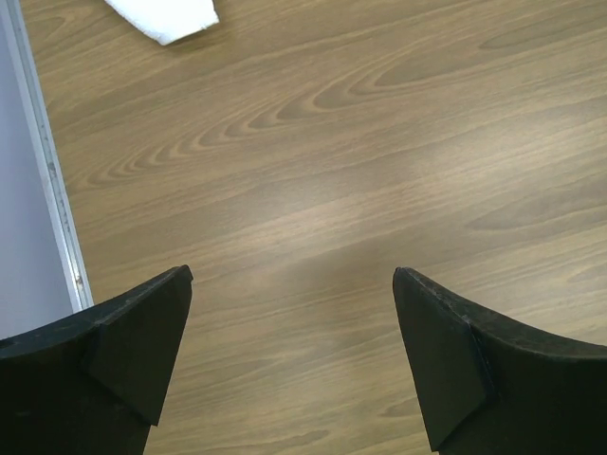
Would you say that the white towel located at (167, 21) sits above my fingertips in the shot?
Yes.
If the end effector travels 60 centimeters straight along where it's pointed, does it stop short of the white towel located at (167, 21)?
No.
